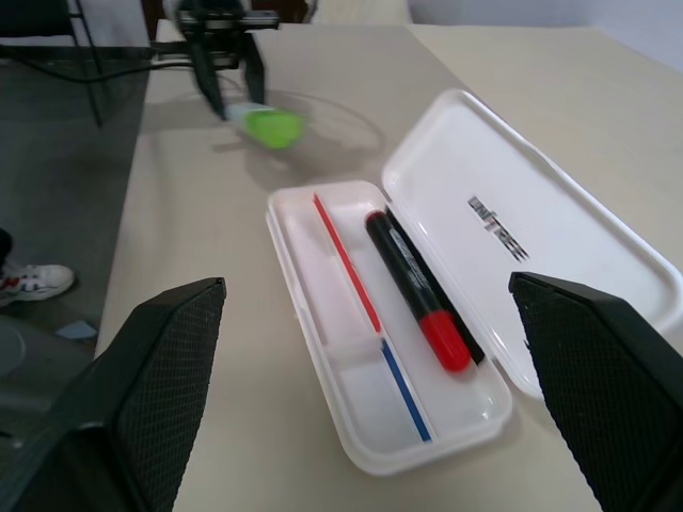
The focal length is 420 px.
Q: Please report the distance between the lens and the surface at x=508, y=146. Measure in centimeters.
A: 24.9 cm
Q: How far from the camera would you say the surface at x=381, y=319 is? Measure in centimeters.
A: 25.8 cm
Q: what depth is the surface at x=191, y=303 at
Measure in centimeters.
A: 8.0 cm
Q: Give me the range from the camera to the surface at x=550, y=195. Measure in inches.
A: 8.8 in
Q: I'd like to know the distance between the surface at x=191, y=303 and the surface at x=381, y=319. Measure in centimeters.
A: 18.9 cm
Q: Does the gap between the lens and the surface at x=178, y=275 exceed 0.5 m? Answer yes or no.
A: No
